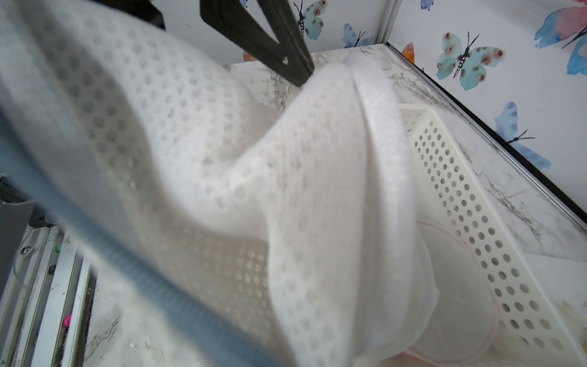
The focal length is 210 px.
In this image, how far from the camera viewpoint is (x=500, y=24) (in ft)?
1.326

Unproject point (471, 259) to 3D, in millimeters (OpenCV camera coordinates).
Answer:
(233, 95, 270)

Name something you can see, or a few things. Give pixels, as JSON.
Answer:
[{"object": "clear plastic container", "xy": [460, 285]}, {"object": "bag", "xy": [318, 159]}]

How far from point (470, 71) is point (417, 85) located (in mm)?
108

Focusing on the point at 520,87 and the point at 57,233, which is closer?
the point at 57,233

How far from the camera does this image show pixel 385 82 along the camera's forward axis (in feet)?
0.222

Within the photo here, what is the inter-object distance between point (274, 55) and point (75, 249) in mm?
368

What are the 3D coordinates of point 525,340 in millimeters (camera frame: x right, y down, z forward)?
(241, 154, 214)

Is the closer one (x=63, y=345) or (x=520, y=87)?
(x=63, y=345)

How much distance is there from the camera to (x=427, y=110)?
34.5cm

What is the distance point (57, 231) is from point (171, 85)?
0.390 metres

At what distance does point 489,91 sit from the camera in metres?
0.450

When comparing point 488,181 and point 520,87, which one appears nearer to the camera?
point 488,181

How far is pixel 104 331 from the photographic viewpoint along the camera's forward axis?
237 millimetres

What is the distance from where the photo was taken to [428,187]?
0.345 m

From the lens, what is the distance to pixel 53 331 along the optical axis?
9.16 inches

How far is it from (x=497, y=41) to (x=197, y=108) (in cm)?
61.7

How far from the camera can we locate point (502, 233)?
23.7 centimetres
